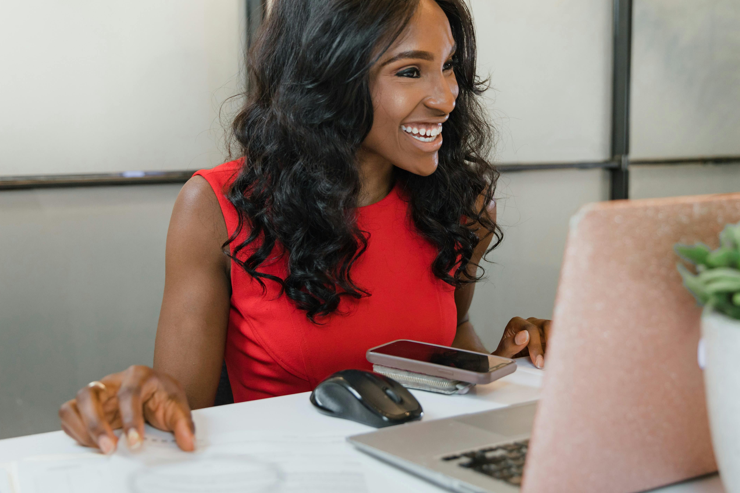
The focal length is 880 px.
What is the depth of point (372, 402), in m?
1.03
